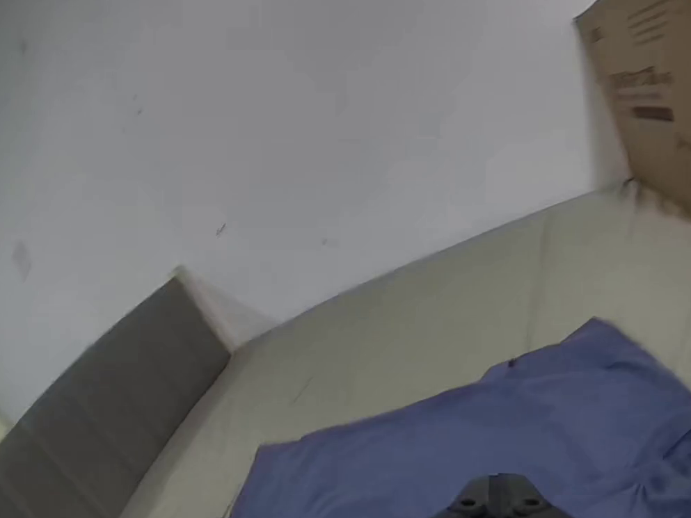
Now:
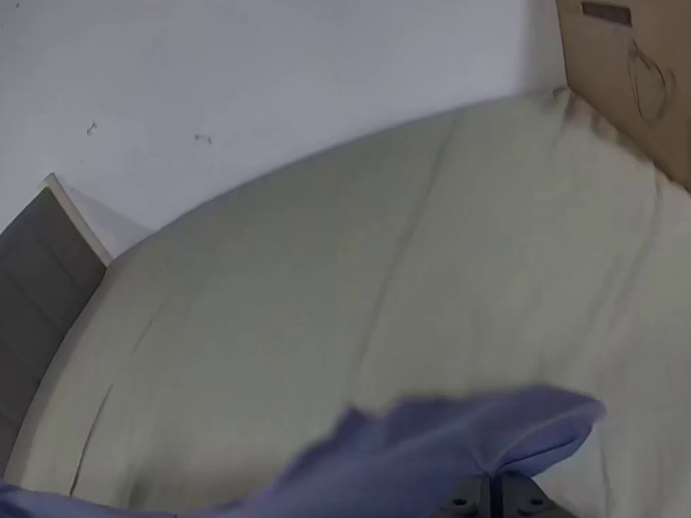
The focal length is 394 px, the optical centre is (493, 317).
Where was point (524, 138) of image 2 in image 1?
[607, 225]
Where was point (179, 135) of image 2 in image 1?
[305, 240]
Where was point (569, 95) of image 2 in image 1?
[637, 185]
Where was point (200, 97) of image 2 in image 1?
[324, 207]
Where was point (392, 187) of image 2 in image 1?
[510, 272]
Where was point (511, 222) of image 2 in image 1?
[612, 284]
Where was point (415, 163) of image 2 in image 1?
[524, 253]
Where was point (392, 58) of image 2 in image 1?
[487, 171]
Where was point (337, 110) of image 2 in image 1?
[446, 218]
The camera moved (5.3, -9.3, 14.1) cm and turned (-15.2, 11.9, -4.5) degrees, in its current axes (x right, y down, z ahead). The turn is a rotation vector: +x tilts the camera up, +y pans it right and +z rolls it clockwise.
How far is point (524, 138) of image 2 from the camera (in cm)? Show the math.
Match in image 1: (607, 225)
Lens distortion: too large to triangulate
Depth ≈ 65.0 cm
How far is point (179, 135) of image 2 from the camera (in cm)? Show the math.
Match in image 1: (305, 240)
Lens distortion: too large to triangulate
Depth ≈ 74.5 cm
